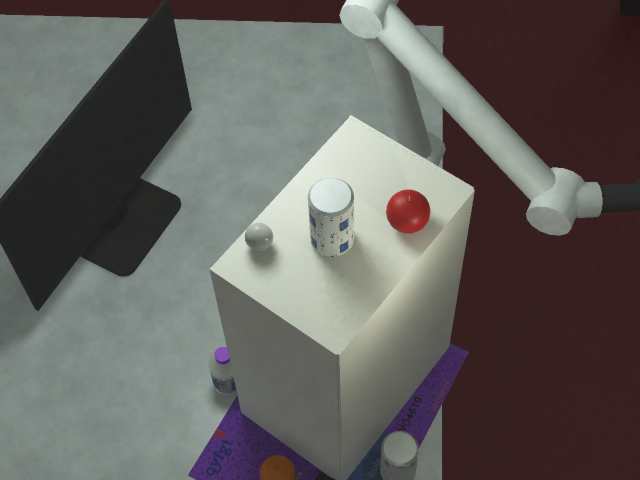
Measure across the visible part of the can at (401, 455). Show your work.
True size: about 6.3 cm
Opposite edges: (381, 455), (417, 455)
Apparent size = 417 - 381 = 36 px
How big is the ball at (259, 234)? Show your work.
True size: about 4.0 cm
Opposite edges: (259, 223), (259, 250)
Apparent size = 250 - 223 = 27 px
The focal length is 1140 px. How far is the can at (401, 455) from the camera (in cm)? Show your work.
Depth = focal length * true size / apparent size = 1140 * 6.3 / 36 = 199.5 cm
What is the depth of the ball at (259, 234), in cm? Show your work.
Depth = focal length * true size / apparent size = 1140 * 4.0 / 27 = 168.9 cm
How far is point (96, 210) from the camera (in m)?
2.253
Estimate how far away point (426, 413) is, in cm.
216.4
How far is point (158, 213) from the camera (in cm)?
240.1
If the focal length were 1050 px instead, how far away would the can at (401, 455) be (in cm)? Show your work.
Depth = focal length * true size / apparent size = 1050 * 6.3 / 36 = 183.8 cm
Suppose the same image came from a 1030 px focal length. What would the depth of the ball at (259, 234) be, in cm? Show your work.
Depth = focal length * true size / apparent size = 1030 * 4.0 / 27 = 152.6 cm
